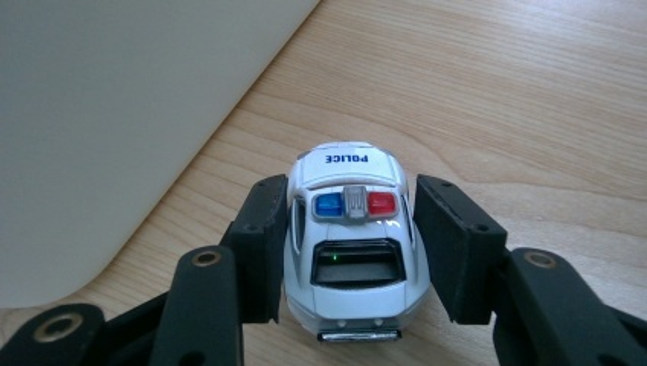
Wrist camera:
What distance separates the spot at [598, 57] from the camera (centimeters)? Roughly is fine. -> Around 14 cm.
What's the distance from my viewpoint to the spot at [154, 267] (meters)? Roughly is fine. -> Around 0.13 m.
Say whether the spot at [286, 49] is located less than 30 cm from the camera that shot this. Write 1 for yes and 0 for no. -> 1
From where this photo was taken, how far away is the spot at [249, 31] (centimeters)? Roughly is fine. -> Around 14 cm.
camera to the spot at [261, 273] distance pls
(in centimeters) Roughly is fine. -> Around 7 cm.
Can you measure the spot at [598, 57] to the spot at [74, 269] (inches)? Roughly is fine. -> Around 9 in.
